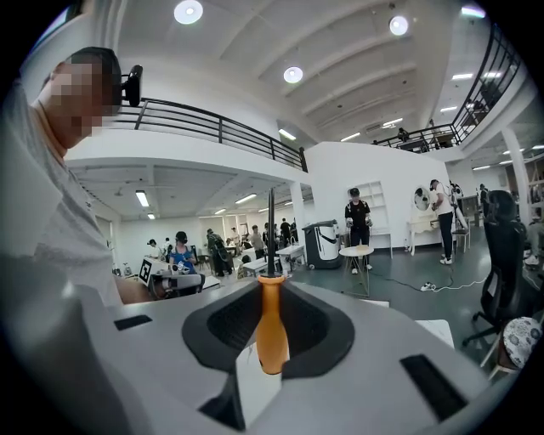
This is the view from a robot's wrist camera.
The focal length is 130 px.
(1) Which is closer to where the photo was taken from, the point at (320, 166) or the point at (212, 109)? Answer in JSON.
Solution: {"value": "point at (212, 109)"}
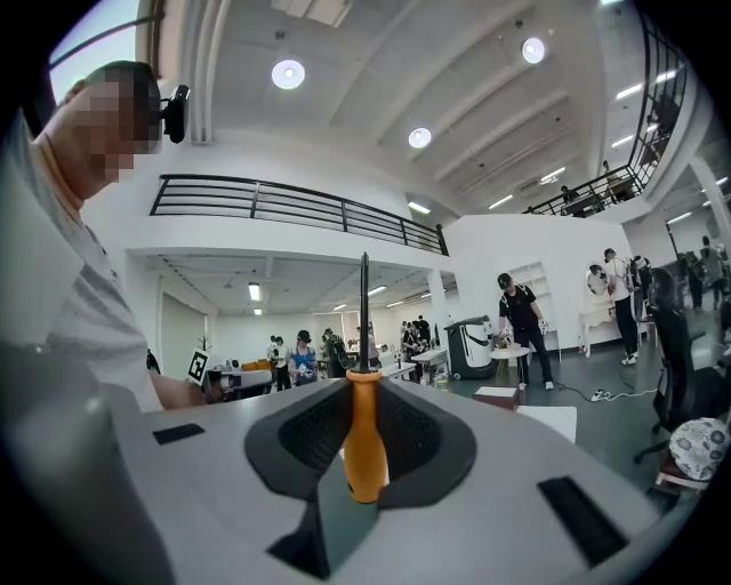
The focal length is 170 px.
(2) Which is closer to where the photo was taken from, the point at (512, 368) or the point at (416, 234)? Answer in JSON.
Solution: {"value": "point at (512, 368)"}
